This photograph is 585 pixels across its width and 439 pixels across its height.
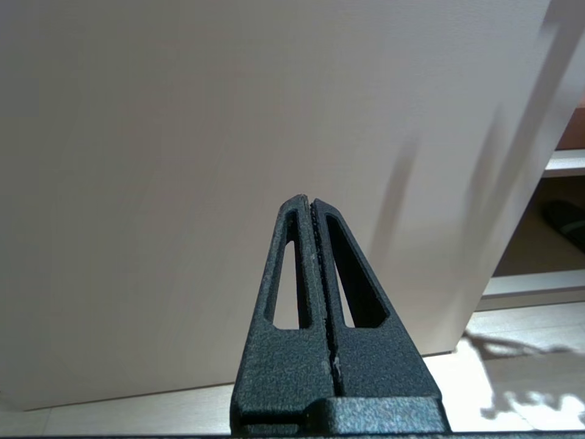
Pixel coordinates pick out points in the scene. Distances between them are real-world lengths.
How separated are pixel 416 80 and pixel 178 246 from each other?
37.9cm

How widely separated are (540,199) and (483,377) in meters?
0.617

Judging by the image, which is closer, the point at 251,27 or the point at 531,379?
the point at 251,27

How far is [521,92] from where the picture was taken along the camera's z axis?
0.510 metres

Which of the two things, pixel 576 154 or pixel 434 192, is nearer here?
pixel 434 192

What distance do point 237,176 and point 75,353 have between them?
17.90 inches

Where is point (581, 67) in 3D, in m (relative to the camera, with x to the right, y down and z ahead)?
(0.356, -0.188, 0.505)

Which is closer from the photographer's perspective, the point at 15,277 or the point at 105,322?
the point at 15,277

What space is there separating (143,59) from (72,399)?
0.700 meters

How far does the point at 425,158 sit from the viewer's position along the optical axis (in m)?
0.546

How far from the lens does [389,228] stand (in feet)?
2.027

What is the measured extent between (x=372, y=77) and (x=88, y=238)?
417mm

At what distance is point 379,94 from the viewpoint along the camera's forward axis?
0.472 m

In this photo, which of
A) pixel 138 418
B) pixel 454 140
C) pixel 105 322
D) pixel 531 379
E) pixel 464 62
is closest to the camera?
pixel 464 62

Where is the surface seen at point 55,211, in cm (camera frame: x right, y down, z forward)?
(-30.1, -1.0, 48.5)

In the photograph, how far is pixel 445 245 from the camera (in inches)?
26.39

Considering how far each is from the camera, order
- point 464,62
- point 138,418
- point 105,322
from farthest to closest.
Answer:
1. point 138,418
2. point 105,322
3. point 464,62

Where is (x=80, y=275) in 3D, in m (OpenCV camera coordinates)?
(-0.309, 0.081, 0.558)

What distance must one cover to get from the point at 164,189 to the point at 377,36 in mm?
305

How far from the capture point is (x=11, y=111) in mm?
401

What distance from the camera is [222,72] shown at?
1.375ft

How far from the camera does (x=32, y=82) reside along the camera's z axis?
388 millimetres

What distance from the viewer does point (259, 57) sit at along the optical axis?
41.7cm
